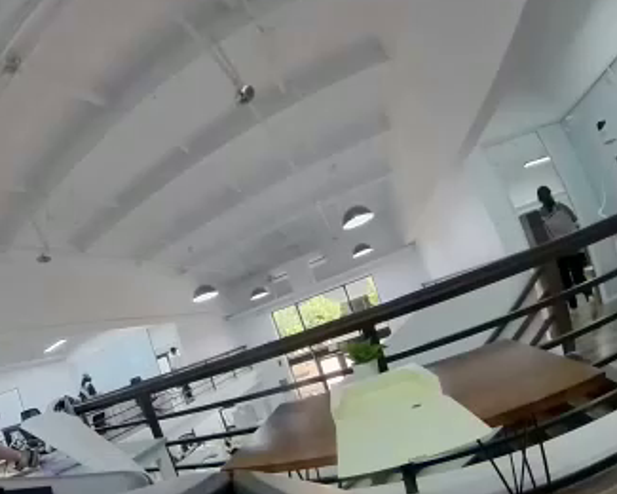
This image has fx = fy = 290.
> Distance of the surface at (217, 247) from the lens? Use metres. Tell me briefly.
Looks like 6.00 meters.
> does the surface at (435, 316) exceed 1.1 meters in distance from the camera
yes
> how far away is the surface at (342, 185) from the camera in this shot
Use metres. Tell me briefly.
Around 5.79 meters.
